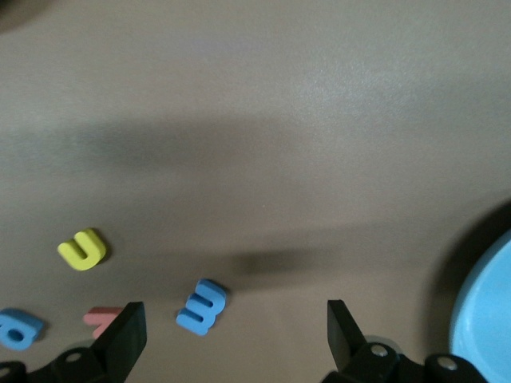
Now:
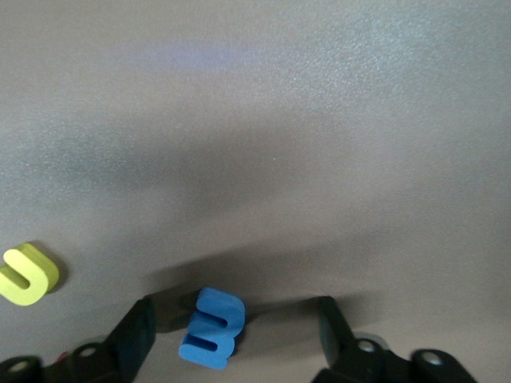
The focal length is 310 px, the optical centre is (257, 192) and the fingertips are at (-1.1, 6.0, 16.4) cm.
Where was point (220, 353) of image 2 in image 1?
[204, 324]
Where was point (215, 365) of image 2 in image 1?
[199, 332]
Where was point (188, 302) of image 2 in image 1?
[189, 286]
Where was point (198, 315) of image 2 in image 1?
[194, 296]
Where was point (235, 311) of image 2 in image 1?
[219, 297]
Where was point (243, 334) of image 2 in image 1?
[222, 314]
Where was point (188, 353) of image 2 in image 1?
[183, 321]
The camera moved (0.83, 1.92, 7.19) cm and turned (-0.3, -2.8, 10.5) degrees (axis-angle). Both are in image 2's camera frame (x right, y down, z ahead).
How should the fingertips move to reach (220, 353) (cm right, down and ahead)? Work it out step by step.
Same point in image 1: (204, 324)
Lens distortion: small
Corrected for the turn = (204, 324) rotated by (0.3, 2.8, -10.5) degrees = (244, 327)
Shift in y = 327 - 353 = -26 px
Pixels from centre = 327 - 192 = 135 px
Depth = (focal length * move down - pixels from centre * move ahead) / shift = (310 * 1.92 - 135 * 7.19) / (-26) = (595.2 - 970.65) / (-26) = -375.45 / (-26) = 14.4 cm
Right of the camera = (x - centre x) * depth / focal length = (220 - 257) * 14.4 / 310 = -1.7 cm
Down from the camera = (y - centre y) * depth / focal length = (353 - 192) * 14.4 / 310 = 7.5 cm
Offset = (right, down, depth) - fingertips = (-1.7, 7.5, 14.4) - (-1.1, 6.0, 16.4) = (-0.6, 1.5, -2.0) cm
Between the fingers? maybe
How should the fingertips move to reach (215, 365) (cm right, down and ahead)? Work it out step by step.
Same point in image 1: (199, 332)
Lens distortion: small
Corrected for the turn = (199, 332) rotated by (0.3, 2.8, -10.5) degrees = (241, 336)
Shift in y = 336 - 365 = -29 px
Pixels from centre = 336 - 192 = 144 px
Depth = (focal length * move down - pixels from centre * move ahead) / shift = (310 * 1.92 - 144 * 7.19) / (-29) = (595.2 - 1035.36) / (-29) = -440.16 / (-29) = 15.2 cm
Right of the camera = (x - centre x) * depth / focal length = (215 - 257) * 15.2 / 310 = -2.1 cm
Down from the camera = (y - centre y) * depth / focal length = (365 - 192) * 15.2 / 310 = 8.5 cm
Offset = (right, down, depth) - fingertips = (-2.1, 8.5, 15.2) - (-1.1, 6.0, 16.4) = (-1.0, 2.5, -1.2) cm
Between the fingers? no
